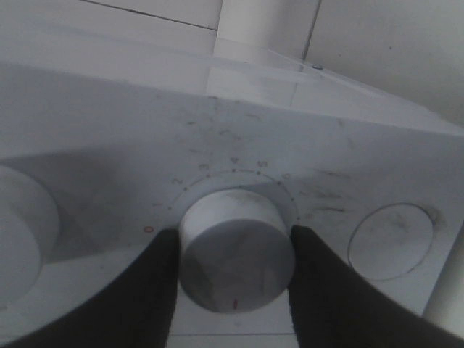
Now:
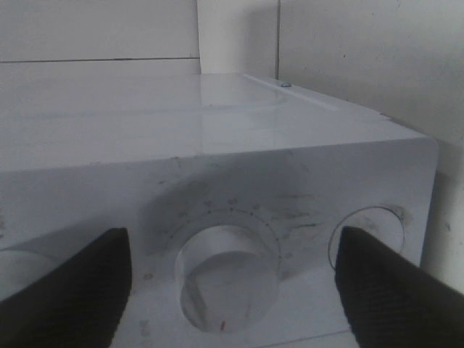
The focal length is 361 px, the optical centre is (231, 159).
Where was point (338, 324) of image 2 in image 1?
hidden
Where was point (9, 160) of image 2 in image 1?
[16, 57]
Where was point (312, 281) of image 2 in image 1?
hidden
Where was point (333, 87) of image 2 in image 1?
[367, 77]
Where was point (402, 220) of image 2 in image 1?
[434, 224]
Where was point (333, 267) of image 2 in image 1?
[349, 263]
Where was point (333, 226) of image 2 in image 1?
[361, 217]
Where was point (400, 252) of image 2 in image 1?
[422, 260]
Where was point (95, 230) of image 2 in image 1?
[101, 162]
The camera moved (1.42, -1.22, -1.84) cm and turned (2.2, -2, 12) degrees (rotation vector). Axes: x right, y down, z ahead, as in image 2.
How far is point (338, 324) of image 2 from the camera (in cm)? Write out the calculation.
In image 1: hidden, so can't triangulate
Estimated depth ≈ 16.7 cm
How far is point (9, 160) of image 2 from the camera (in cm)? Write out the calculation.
In image 1: (16, 57)
Lens distortion: small
Without the rotation = (16, 57) rotated by (-2.2, 2, -12) degrees = (20, 118)
Shift in y = 118 - 160 = -42 px
Pixels from centre = 118 - 159 = -41 px
Depth = (focal length · move down - pixels from centre · move ahead) / shift = (361 · (-1.22) - (-41) · (-1.84)) / (-42) = (-440.42 - 75.44) / (-42) = -515.86 / (-42) = 12.3 cm
